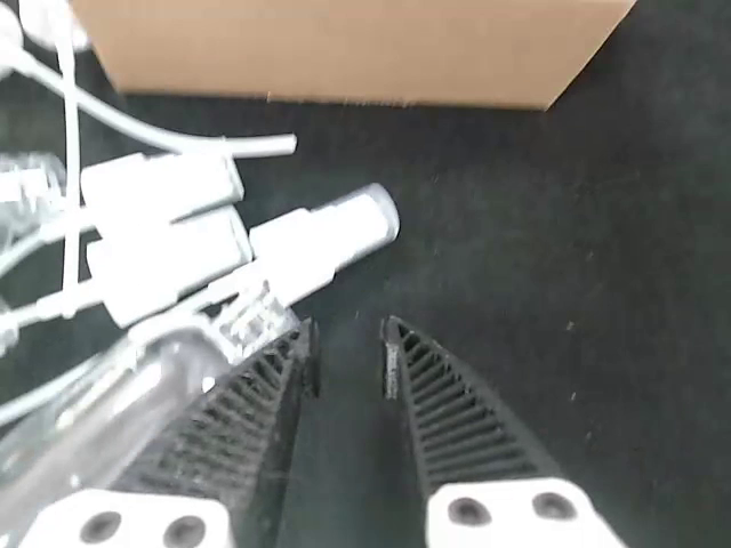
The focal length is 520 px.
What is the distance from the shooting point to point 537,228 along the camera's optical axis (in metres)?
0.17

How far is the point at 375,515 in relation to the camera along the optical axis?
0.15 metres

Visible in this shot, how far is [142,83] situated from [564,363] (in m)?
0.16

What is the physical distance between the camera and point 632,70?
0.644ft

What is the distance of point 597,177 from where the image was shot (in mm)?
182

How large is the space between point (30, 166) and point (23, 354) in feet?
0.19

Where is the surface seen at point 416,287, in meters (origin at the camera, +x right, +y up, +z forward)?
(0.019, -0.006, 0.166)

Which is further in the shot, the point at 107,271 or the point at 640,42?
the point at 640,42

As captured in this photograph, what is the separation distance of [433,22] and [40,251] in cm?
13.4

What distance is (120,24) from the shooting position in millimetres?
144

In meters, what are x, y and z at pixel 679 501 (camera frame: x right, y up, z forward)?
(0.096, -0.070, 0.155)

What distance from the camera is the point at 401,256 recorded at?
0.551 ft

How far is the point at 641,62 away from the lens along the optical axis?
198mm

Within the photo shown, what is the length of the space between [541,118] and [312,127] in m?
0.08

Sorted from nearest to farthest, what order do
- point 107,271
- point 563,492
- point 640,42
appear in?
point 563,492, point 107,271, point 640,42

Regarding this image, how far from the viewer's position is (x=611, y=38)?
0.20 metres

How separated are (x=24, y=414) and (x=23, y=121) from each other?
0.09 metres

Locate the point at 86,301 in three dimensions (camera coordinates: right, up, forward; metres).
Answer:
(-0.081, -0.010, 0.154)

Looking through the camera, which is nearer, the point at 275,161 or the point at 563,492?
the point at 563,492

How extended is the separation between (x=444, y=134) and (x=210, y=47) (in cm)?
8.1

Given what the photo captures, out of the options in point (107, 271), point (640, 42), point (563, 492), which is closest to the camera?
point (563, 492)

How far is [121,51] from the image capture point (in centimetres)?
15.2
